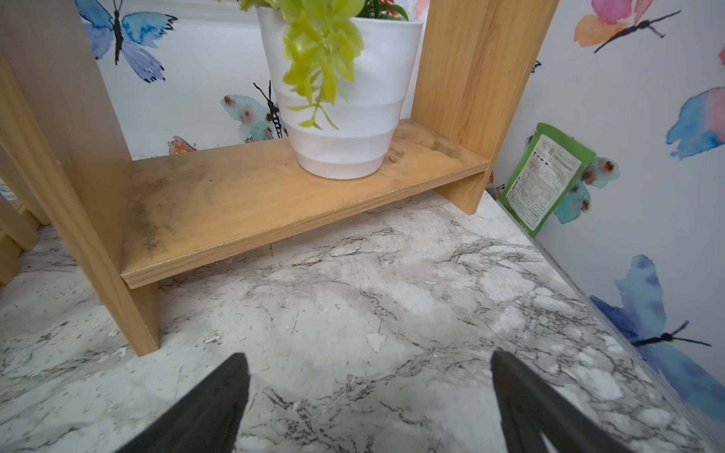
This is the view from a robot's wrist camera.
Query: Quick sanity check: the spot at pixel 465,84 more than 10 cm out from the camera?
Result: yes
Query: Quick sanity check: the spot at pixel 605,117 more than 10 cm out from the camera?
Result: yes
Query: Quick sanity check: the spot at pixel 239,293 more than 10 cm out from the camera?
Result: yes
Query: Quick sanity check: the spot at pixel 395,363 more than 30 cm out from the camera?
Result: no
